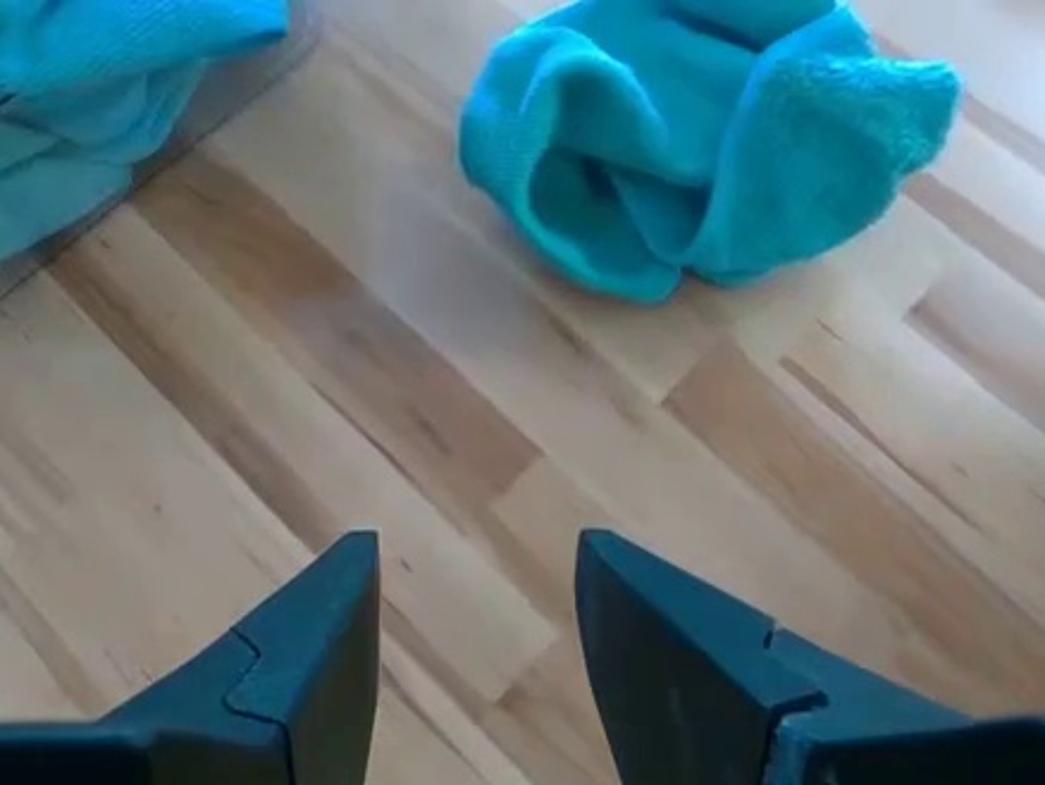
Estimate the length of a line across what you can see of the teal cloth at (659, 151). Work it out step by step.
True size ≈ 15.2 cm
Opposite edges: (461, 151), (938, 151)
Apparent size = 938 − 461 = 477 px
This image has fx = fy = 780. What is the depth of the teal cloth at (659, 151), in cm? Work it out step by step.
Depth = focal length × true size / apparent size = 780 × 15.2 / 477 = 24.9 cm
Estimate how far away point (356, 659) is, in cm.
8.3
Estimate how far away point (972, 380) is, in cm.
29.2
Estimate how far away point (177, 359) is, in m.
0.31
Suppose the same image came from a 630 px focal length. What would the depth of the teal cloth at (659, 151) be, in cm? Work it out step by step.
Depth = focal length × true size / apparent size = 630 × 15.2 / 477 = 20.1 cm
